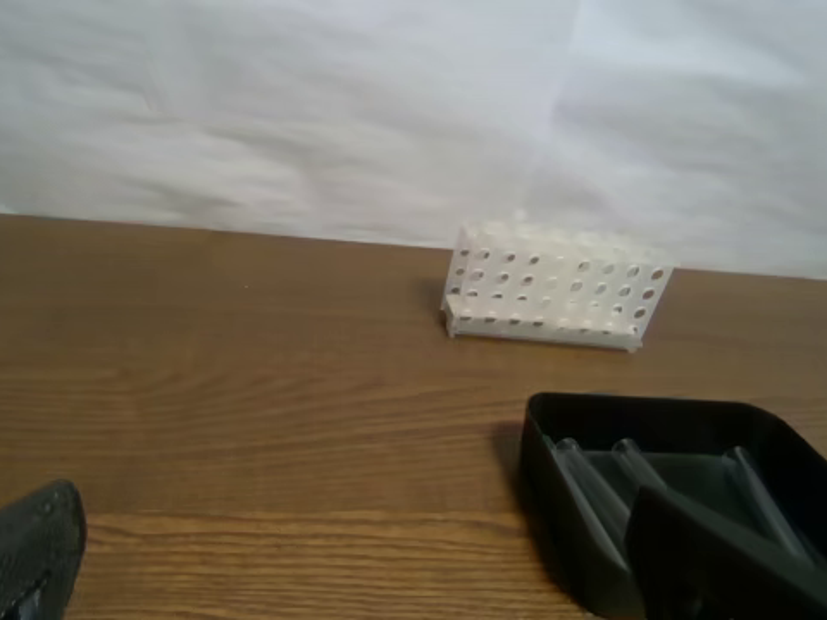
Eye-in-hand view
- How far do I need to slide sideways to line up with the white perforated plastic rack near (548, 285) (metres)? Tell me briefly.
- Approximately 0.16 metres to the right.
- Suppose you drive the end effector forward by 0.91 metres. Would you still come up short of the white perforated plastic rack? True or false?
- false
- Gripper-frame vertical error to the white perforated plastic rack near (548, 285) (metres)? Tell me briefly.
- Move 0.12 metres down.
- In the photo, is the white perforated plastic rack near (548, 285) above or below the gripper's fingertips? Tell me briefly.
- The white perforated plastic rack near (548, 285) appears above the gripper's fingertips in the photo.
